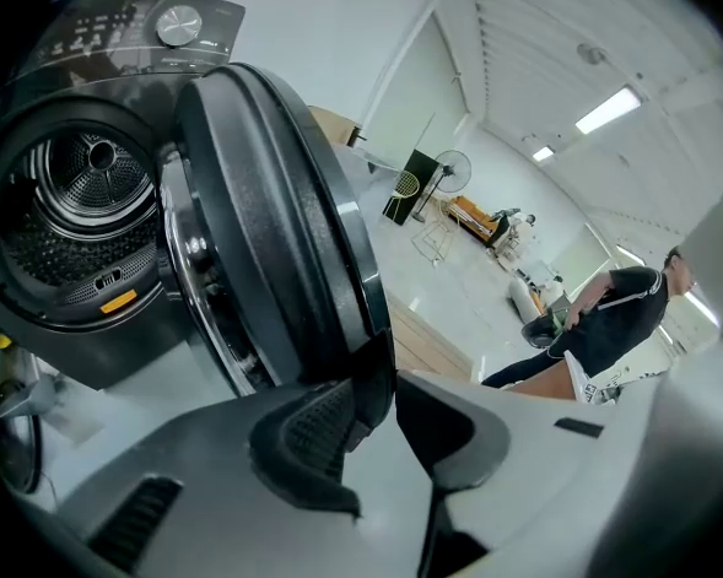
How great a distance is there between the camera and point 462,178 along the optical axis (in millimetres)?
2715

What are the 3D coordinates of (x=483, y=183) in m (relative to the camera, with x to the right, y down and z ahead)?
(3.260, -2.861, 3.967)

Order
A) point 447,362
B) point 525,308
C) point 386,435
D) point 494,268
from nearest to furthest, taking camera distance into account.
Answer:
point 386,435 < point 447,362 < point 525,308 < point 494,268

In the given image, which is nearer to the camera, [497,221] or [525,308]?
[525,308]

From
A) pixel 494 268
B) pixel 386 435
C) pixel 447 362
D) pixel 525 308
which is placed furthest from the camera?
pixel 494 268

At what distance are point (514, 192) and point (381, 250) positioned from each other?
4.706 meters

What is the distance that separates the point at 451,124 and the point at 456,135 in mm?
757

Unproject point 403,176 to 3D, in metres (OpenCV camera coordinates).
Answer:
(0.551, -1.528, 2.208)

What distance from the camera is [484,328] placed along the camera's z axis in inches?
71.52

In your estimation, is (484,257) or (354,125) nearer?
(354,125)

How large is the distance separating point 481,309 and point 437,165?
196.4cm

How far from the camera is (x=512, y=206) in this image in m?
3.805

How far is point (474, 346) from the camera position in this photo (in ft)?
5.062

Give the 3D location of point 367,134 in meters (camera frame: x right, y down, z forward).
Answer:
(0.046, -1.660, 1.621)

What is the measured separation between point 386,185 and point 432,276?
1.176 metres

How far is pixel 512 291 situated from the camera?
268.0 centimetres

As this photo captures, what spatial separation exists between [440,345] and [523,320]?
251.4cm

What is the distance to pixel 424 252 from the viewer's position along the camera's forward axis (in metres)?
2.370

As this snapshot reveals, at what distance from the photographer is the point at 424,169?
208.8 centimetres

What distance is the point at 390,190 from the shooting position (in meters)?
1.473

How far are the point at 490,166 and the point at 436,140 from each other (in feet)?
6.827

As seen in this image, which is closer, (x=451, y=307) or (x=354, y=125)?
(x=354, y=125)

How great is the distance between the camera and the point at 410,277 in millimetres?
1828
